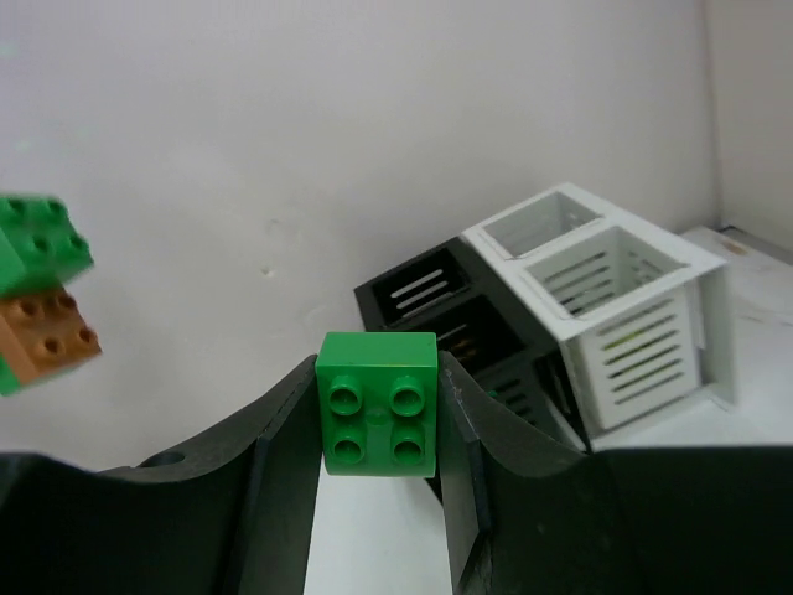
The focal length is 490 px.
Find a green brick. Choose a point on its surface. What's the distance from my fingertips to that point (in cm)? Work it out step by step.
Where the fingertips would meet: pixel (381, 364), depth ≈ 14.9 cm
Green brick: pixel (376, 377), depth ≈ 12.7 cm
Forward = object depth − fingertip depth = 12.7 − 14.9 = -2.2 cm
Right of the fingertips ≈ -0.1 cm
Down from the fingertips ≈ 0.1 cm
Total distance = √(forward² + right² + down²) = √((-2.2)² + (-0.1)² + 0.1²) = 2.2 cm
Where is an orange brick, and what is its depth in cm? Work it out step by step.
Location: (47, 340)
Opposite edges: (31, 294), (57, 371)
Apparent span = √((57 − 31)² + (371 − 294)²) = 81 px
Physical span ≈ 3.0 cm
Depth = focal length × physical span / apparent span = 490 × 3.0 / 81 = 18.1 cm
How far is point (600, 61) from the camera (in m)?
0.434
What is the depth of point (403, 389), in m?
0.124
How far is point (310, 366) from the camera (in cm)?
13.2
